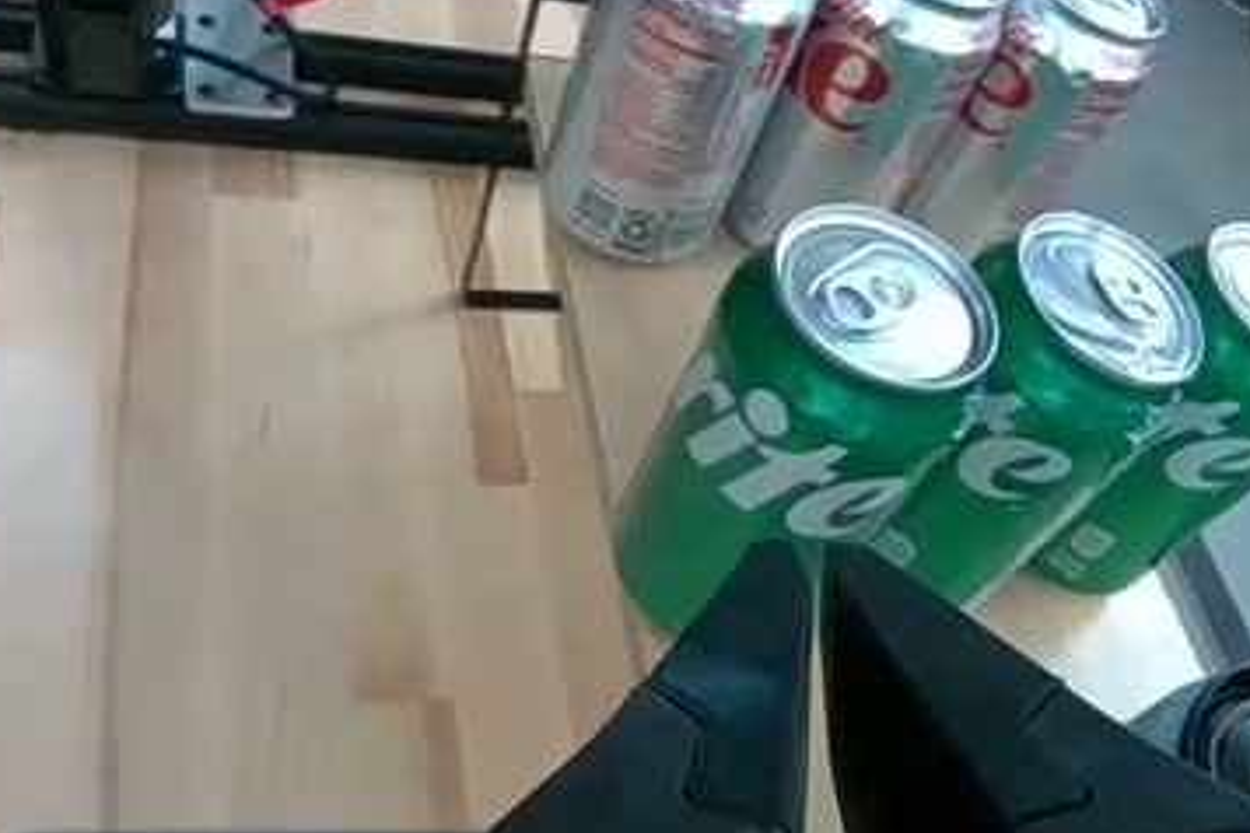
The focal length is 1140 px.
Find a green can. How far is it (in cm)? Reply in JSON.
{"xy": [824, 393], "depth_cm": 24.3}
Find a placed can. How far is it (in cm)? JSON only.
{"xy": [1090, 19], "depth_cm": 37.0}
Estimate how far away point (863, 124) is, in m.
0.372
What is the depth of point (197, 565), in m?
0.438
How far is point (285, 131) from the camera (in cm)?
57.1
